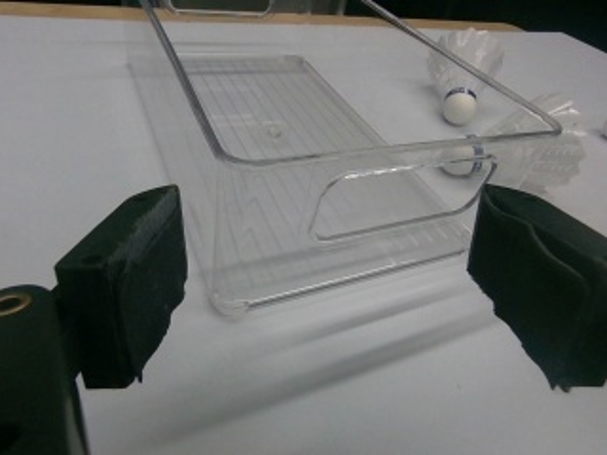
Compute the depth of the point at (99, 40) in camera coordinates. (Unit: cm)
34.0cm
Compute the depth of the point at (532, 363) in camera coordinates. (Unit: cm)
18.2cm
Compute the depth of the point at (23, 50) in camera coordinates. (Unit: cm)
30.5cm
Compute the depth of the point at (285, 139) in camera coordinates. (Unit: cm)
27.6cm
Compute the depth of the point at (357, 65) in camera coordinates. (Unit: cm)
40.3cm
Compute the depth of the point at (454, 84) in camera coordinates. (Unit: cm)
34.3cm
